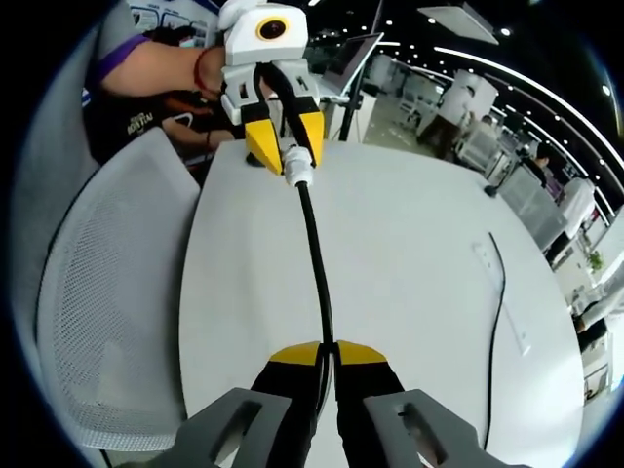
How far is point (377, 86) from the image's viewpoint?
4157 millimetres

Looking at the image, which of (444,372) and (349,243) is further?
(349,243)

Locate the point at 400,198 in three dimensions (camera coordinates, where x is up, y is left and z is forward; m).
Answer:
(0.103, -0.186, 0.451)

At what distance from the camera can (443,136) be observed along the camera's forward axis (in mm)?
2736

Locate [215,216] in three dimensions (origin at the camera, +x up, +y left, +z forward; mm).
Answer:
(44, 178, 319)

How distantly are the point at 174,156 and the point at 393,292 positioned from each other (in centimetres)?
43.7

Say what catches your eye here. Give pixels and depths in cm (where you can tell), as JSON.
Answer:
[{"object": "gland", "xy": [297, 168], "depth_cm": 13.6}, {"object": "cable", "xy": [318, 263]}, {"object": "mesh chair", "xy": [98, 312]}]

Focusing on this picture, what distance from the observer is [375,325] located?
250 mm

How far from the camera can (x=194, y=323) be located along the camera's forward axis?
0.205 meters

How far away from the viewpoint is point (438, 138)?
114.27 inches

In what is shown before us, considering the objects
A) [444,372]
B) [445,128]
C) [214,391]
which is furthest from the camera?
[445,128]

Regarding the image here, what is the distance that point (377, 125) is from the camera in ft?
11.252

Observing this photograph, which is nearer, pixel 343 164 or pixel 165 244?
pixel 165 244

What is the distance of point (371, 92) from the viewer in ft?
13.990

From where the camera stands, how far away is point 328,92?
50.0 centimetres

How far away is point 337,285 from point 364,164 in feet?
1.238

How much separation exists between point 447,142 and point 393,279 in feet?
11.722

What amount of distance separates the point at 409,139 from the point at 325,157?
3.673 m
